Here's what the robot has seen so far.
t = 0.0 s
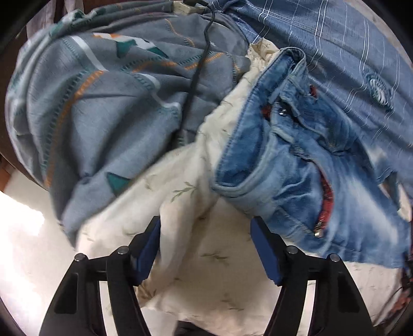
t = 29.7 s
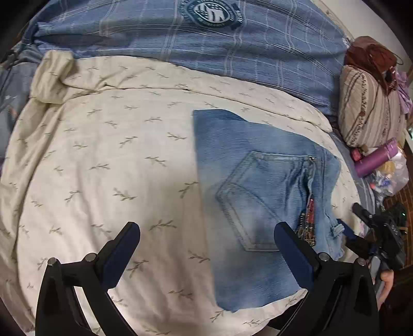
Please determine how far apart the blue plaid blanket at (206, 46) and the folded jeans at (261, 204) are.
35.1 cm.
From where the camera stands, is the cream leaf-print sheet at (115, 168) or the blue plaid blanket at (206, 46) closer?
The cream leaf-print sheet.
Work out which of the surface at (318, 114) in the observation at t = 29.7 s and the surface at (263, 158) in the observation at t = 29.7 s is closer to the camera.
The surface at (263, 158) in the observation at t = 29.7 s.
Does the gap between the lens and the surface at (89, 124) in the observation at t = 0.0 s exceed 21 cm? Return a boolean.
False
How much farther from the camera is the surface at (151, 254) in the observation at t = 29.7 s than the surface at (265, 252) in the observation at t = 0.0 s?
5.6 cm.
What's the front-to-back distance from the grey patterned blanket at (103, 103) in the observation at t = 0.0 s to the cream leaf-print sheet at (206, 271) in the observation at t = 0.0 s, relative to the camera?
3.6 cm.
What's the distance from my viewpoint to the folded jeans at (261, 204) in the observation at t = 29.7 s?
14.6 cm.
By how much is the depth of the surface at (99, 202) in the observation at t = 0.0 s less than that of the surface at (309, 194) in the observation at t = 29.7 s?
4.8 cm.
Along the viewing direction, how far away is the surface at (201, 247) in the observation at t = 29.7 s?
15.5 cm.
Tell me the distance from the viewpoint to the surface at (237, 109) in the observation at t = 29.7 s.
28.1 cm.
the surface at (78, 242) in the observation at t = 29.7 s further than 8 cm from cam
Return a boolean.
True
